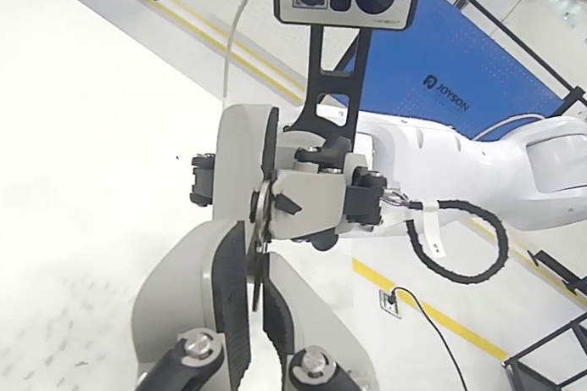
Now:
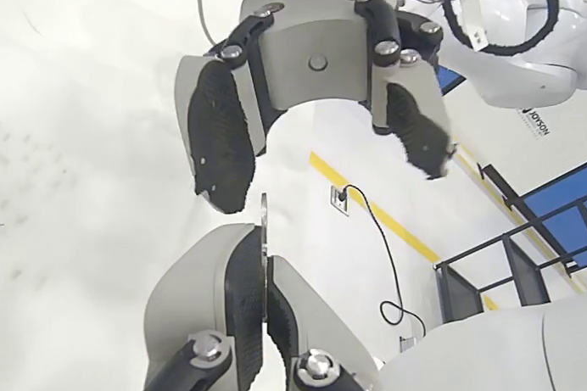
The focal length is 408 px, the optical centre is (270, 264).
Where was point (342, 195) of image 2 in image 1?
[391, 298]
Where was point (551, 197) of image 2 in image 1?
out of view
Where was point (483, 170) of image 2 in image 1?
[535, 256]
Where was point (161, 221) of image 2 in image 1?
hidden
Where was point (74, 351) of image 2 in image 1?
out of view
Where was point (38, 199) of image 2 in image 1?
[115, 338]
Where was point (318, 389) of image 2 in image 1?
on the gripper
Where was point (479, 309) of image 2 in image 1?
out of view
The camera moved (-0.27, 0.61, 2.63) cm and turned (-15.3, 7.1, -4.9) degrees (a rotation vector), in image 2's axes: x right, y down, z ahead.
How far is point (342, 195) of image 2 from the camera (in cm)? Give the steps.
In image 1: (391, 298)
Lens distortion: small
Corrected for the turn = (391, 298) rotated by (15.3, -7.1, 4.9) degrees = (340, 197)
Parallax in x = 340 - 342 = -2 px, too small to triangulate
Depth ≈ 196.3 cm
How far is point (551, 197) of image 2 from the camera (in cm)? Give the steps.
In image 1: out of view, so can't triangulate
Depth ≈ 403.4 cm
